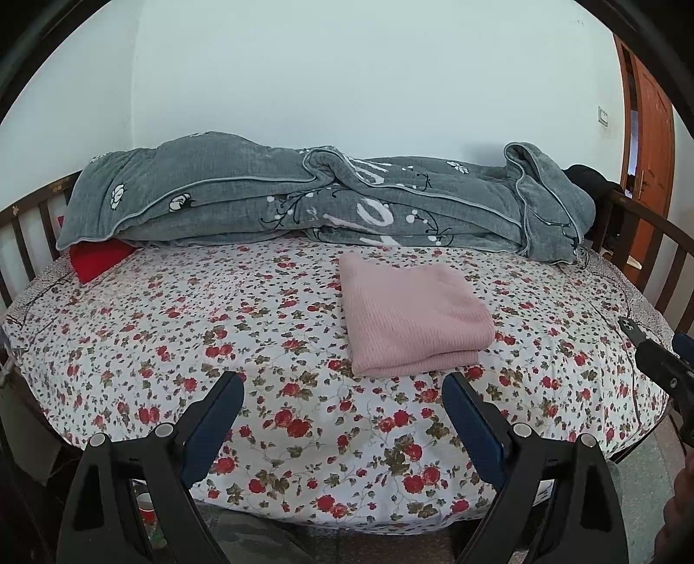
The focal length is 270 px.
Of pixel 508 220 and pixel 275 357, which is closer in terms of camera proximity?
pixel 275 357

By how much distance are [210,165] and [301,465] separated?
0.69m

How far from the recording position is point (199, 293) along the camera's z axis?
0.47 m

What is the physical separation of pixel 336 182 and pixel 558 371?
26.31 inches

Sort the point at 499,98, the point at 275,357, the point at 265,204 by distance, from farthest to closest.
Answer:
the point at 499,98 > the point at 265,204 > the point at 275,357

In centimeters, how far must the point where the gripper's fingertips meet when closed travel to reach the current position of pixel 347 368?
20.1

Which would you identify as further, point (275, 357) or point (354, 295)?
point (354, 295)

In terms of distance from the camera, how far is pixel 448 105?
28.92 inches

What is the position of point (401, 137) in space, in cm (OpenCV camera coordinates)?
(21.5, -59.6, 82.1)

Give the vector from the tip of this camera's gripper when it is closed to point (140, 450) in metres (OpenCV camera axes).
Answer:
(-0.063, 0.011, -0.075)

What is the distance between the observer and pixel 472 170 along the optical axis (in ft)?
2.66

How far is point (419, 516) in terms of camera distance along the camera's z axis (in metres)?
0.20

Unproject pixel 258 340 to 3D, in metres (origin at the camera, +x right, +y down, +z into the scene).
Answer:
(-0.119, 0.055, 0.365)

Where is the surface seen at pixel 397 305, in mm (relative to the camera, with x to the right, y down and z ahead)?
(71, 4, 339)

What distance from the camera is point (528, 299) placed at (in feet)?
1.50

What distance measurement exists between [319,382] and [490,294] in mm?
378

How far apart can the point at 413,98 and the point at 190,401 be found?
106.8 cm

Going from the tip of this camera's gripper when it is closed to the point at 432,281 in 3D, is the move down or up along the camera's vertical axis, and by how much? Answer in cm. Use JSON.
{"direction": "up", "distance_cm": 6.8}

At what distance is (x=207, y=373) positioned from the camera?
31.0cm

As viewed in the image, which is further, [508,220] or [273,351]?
[508,220]

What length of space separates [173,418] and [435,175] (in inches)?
33.70

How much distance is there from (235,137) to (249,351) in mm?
689

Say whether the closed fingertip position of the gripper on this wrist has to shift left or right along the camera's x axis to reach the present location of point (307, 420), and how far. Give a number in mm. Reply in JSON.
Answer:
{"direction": "left", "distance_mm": 39}

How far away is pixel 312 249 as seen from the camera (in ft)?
2.09

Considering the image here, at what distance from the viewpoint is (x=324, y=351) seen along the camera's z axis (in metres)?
0.35

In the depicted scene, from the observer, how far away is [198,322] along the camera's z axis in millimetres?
394

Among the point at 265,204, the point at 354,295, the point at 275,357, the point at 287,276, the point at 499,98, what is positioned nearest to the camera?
the point at 275,357
